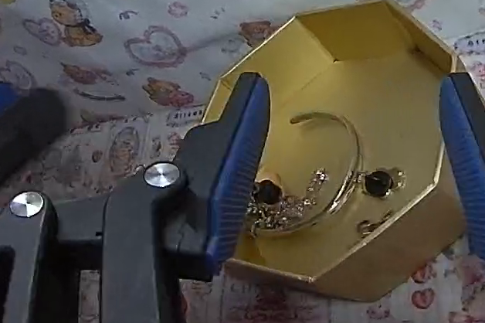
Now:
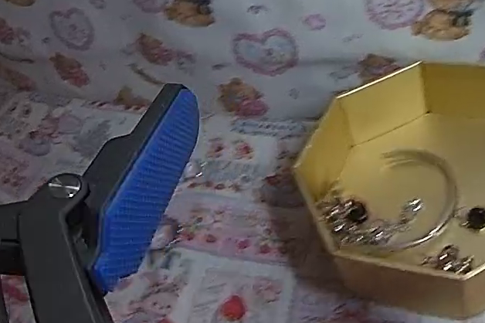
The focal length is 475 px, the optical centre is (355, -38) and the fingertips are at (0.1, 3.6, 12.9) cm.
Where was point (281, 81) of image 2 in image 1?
[186, 68]
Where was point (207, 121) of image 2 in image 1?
[149, 122]
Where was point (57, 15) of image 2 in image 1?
[2, 70]
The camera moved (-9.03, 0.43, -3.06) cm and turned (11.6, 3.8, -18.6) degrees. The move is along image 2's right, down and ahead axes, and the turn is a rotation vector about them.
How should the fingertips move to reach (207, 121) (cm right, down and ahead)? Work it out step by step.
In image 1: (149, 122)
Lens distortion: too large to triangulate
Estimated depth ≈ 26.8 cm
Right of the camera ≈ -9.1 cm
Down from the camera ≈ 9.7 cm
From the fingertips = (right, down, depth) − fingertips = (-9.1, 9.7, 26.8) − (0.1, 3.6, 12.9) = (-9.2, 6.1, 13.9) cm
Between the fingers? no
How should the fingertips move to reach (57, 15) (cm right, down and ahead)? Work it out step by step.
In image 1: (2, 70)
Lens distortion: too large to triangulate
Estimated depth ≈ 25.7 cm
Right of the camera ≈ -18.9 cm
Down from the camera ≈ 3.3 cm
From the fingertips = (right, down, depth) − fingertips = (-18.9, 3.3, 25.7) − (0.1, 3.6, 12.9) = (-19.0, -0.3, 12.8) cm
Between the fingers? no
